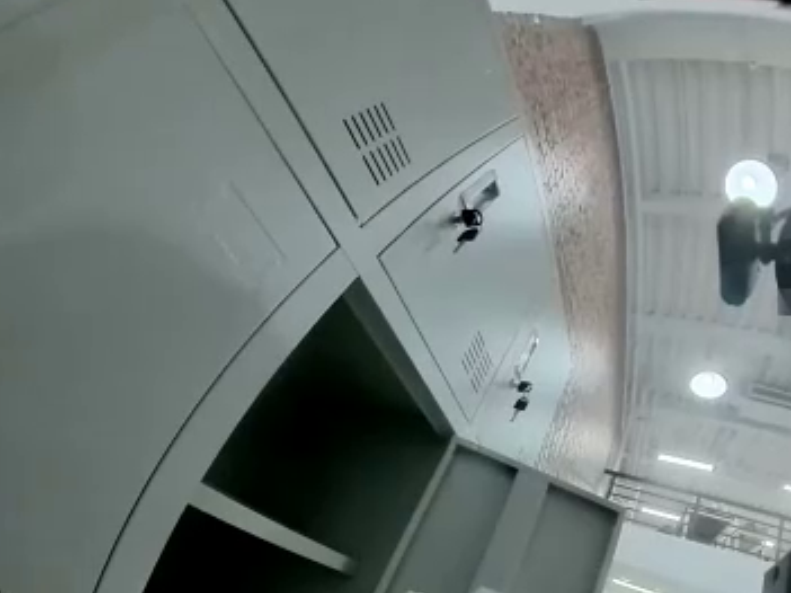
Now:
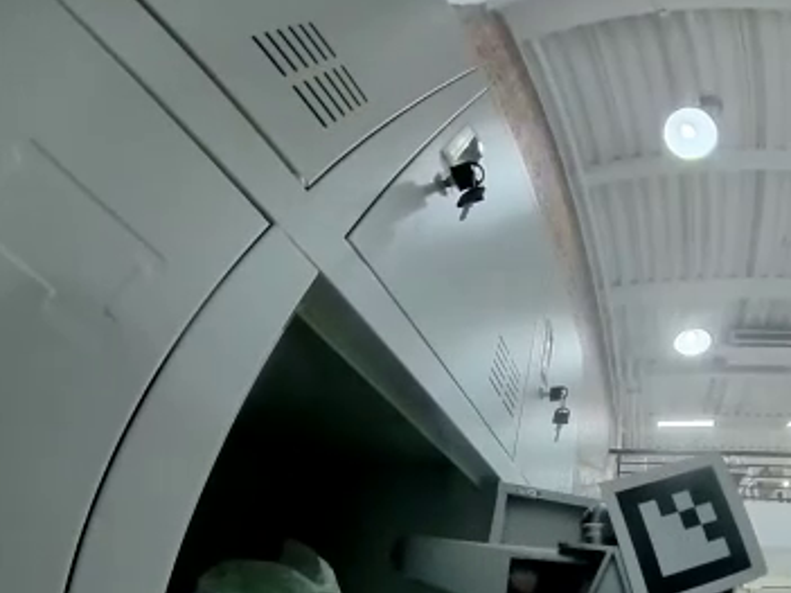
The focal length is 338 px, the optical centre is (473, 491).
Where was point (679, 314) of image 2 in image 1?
[704, 355]
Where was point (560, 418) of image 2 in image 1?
[519, 405]
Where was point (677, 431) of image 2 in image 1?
[675, 468]
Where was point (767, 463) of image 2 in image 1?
[754, 518]
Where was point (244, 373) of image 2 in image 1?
[310, 323]
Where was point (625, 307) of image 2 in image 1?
[652, 337]
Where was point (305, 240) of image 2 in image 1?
[354, 256]
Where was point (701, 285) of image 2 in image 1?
[731, 332]
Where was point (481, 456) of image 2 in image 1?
[443, 414]
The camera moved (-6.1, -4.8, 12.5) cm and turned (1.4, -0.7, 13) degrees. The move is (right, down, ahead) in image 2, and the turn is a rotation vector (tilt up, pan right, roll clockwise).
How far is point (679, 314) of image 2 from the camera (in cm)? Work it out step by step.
In image 1: (704, 355)
Lens distortion: too large to triangulate
Estimated depth: about 403.6 cm
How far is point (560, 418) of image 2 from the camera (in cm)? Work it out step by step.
In image 1: (519, 405)
Lens distortion: small
Without the rotation = (519, 405) rotated by (-1.4, 0.7, -13) degrees = (503, 405)
Disparity in x = 503 - 560 = -57 px
Pixels from centre = 503 - 473 = 30 px
Depth = (focal length * move right - pixels from centre * move ahead) / disparity = (338 * (-6.1) - 30 * 12.5) / (-57) = (-2061.8 - 375) / (-57) = -2436.8 / (-57) = 42.8 cm
